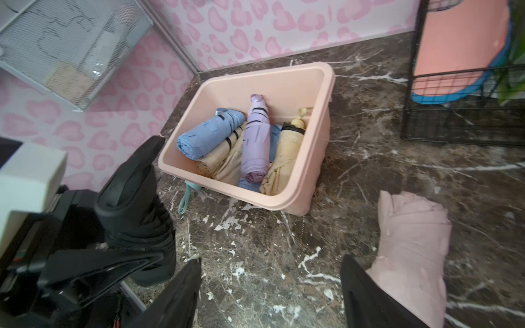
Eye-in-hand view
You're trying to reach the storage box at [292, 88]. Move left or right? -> Right
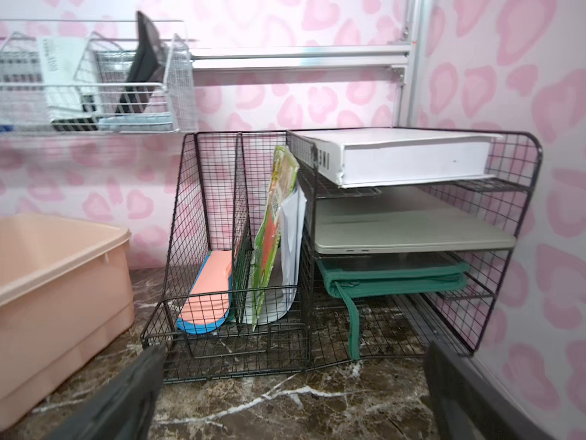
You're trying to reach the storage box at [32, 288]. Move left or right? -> Left
